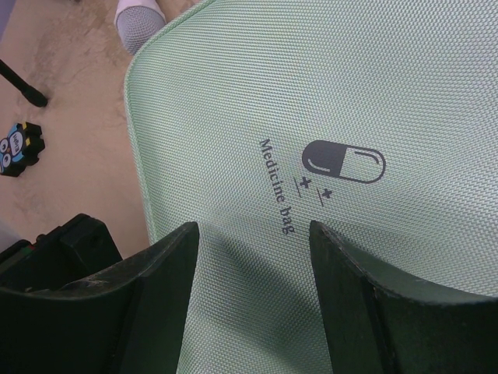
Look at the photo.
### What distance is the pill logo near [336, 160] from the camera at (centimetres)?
Somewhere near 14.8 cm.

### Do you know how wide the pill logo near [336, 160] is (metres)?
The pill logo near [336, 160]: about 0.016 m.

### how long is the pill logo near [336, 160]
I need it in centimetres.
It's about 3.9 cm long.

